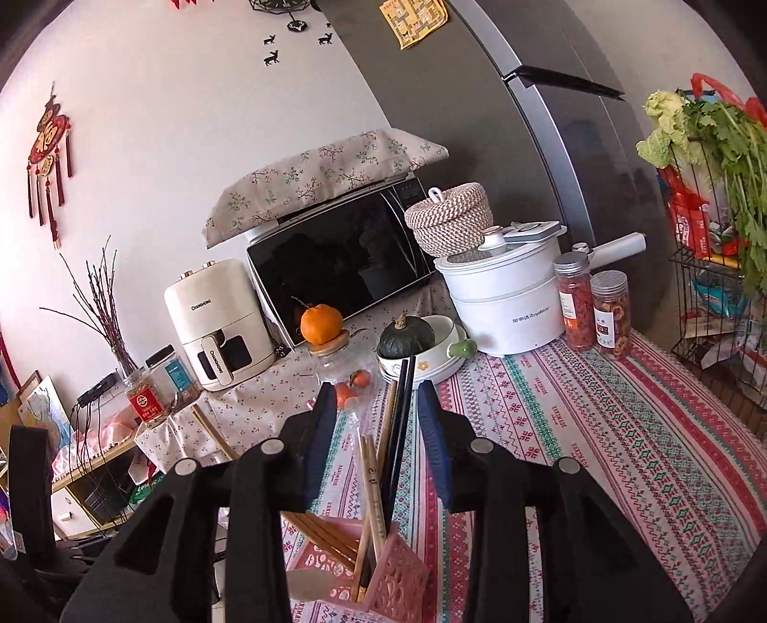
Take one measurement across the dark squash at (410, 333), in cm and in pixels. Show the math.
Real size ≈ 10.2 cm
Edges: (377, 351), (429, 324)
Size in the image = sqrt((429 - 377)^2 + (351 - 324)^2) = 59 px
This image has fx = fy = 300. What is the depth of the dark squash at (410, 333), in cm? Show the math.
Distance from the camera = focal length * real size / size in the image = 300 * 10.2 / 59 = 51.9 cm
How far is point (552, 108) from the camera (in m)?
0.416
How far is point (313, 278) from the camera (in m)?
0.622
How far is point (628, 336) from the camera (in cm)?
30.7
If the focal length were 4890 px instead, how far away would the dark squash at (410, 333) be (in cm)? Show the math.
Distance from the camera = focal length * real size / size in the image = 4890 * 10.2 / 59 = 845.4 cm
